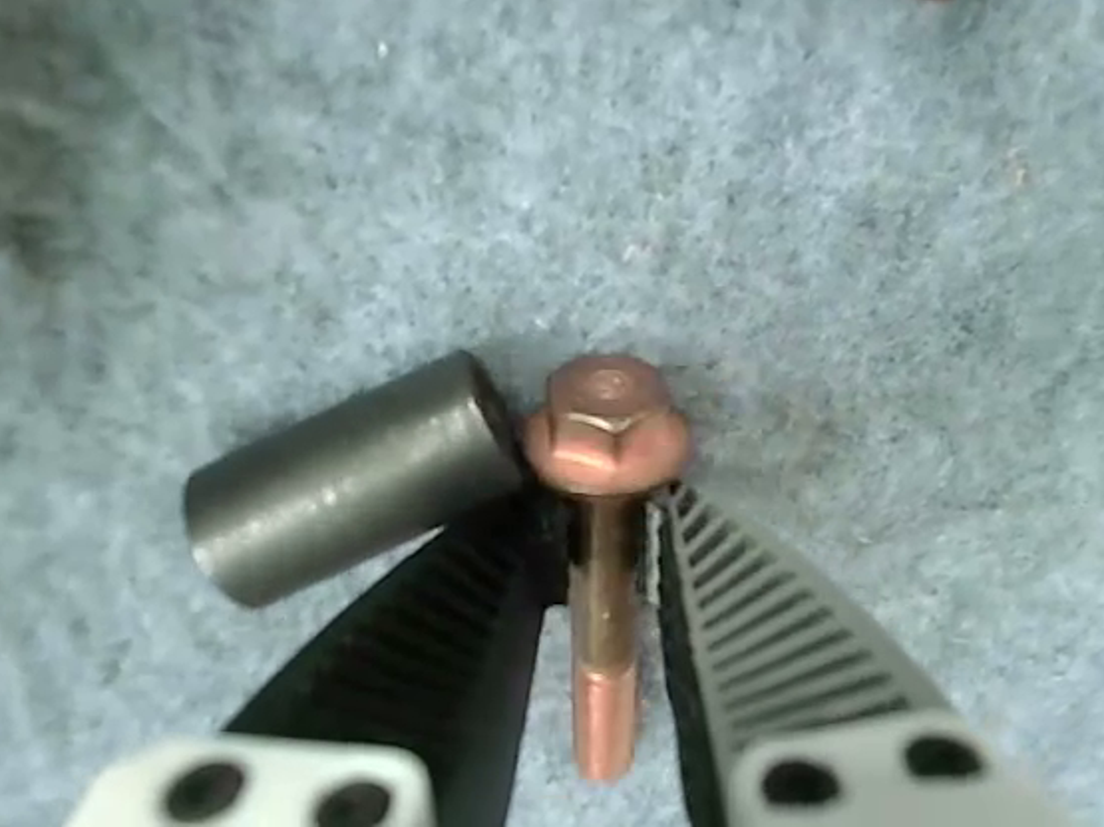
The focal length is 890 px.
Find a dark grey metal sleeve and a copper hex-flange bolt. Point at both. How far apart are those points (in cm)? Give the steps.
Dark grey metal sleeve: at (345, 480), depth ≈ 9.6 cm
Copper hex-flange bolt: at (599, 569), depth ≈ 11.6 cm
Gap across the image ≈ 3.0 cm
Depth gap = 11.6 - 9.6 = 2.0 cm
Distance = √(gap across the image² + depth gap²) = √(3.0² + 2.0²) = 3.6 cm
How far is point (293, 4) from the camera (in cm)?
8.6
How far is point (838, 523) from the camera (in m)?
0.136
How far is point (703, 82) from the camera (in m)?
0.099
